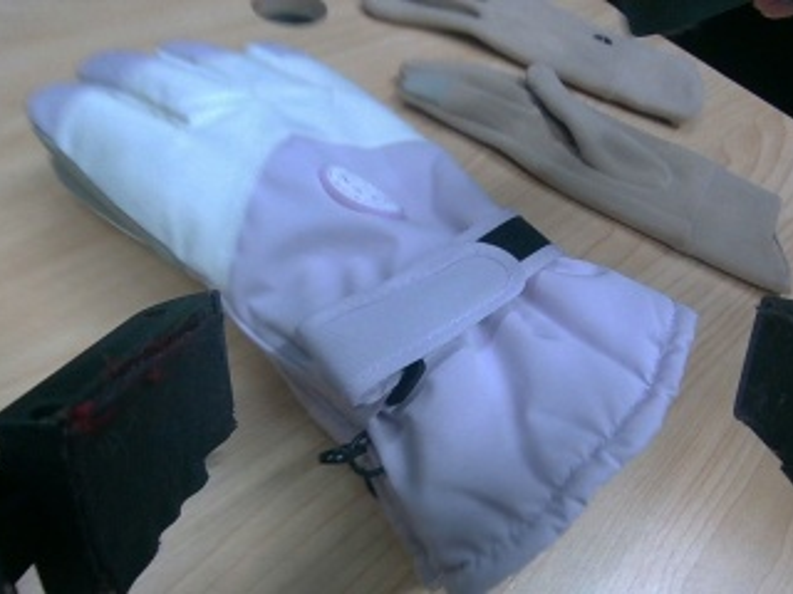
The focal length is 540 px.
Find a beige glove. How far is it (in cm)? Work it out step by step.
Location: (643, 179)
Edge pixels: (434, 62), (786, 260)
Size in pixels = sqrt((786 - 434)^2 + (260 - 62)^2) = 404 px
True size: about 23.3 cm
Distance from the camera = focal length * true size / size in pixels = 540 * 23.3 / 404 = 31.1 cm
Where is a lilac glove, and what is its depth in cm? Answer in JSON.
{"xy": [479, 357], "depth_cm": 15.1}
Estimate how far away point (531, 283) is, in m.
0.165
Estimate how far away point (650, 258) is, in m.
0.284
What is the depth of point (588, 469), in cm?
13.7
